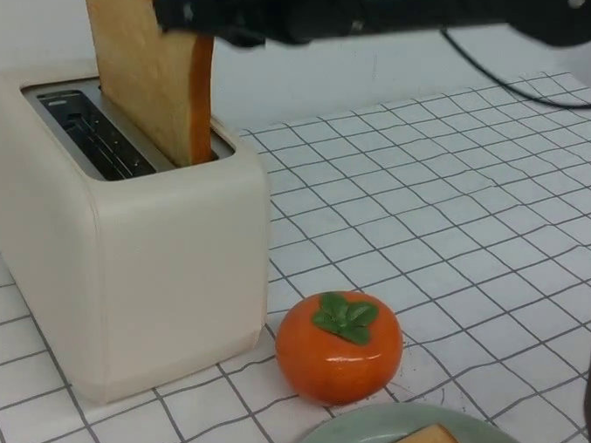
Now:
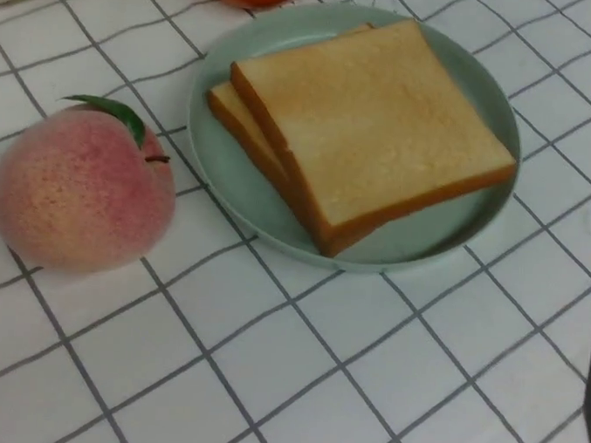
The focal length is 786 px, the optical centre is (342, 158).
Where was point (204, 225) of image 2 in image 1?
out of view
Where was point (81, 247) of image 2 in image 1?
out of view
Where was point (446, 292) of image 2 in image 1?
out of view
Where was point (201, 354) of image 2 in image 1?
out of view
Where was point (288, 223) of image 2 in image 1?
out of view
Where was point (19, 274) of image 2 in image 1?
out of view
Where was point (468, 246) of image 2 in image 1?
out of view
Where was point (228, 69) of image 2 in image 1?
out of view
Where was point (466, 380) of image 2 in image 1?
out of view
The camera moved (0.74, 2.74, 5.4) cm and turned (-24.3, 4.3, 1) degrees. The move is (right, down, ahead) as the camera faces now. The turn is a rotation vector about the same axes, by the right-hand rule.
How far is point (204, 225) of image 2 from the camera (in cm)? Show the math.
In image 1: out of view, so can't triangulate
Depth ≈ 38.7 cm
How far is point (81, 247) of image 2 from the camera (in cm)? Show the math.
In image 1: out of view, so can't triangulate
Depth ≈ 32.2 cm
